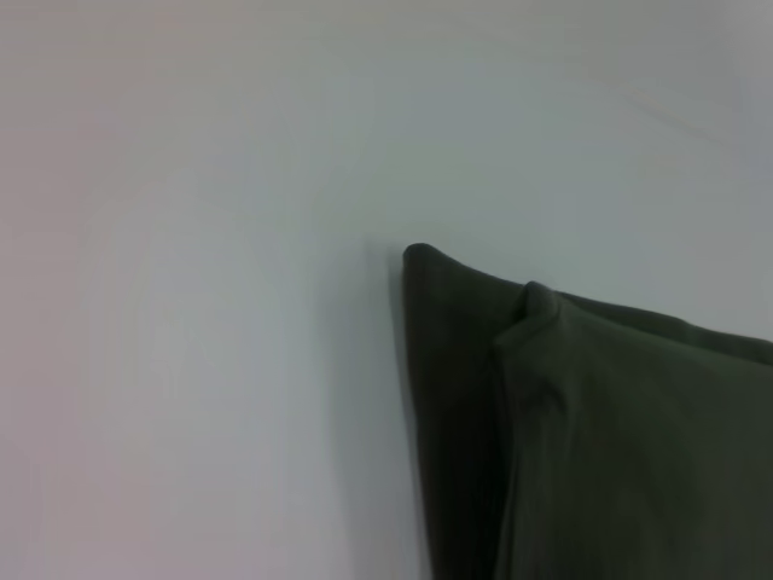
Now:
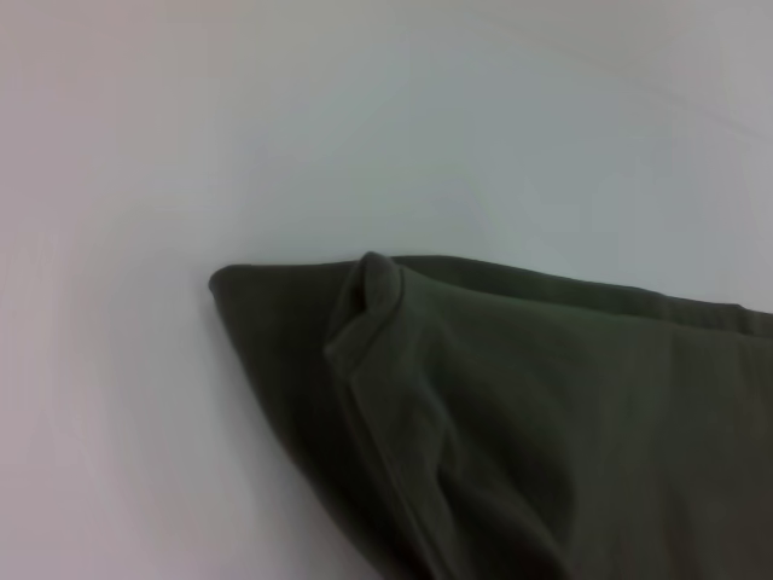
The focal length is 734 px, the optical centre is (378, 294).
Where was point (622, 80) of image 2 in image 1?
[745, 151]
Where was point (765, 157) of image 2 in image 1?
out of view
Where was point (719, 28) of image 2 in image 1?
out of view
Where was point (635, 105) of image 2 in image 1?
[759, 175]
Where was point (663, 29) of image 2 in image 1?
out of view
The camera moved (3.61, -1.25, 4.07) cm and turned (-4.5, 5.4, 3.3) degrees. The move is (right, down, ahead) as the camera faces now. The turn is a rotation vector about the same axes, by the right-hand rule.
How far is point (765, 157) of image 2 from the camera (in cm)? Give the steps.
Match in image 1: out of view, so can't triangulate
Depth by eye ~ 48.8 cm
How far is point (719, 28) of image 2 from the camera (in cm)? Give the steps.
Match in image 1: out of view, so can't triangulate
Depth by eye ~ 56.4 cm
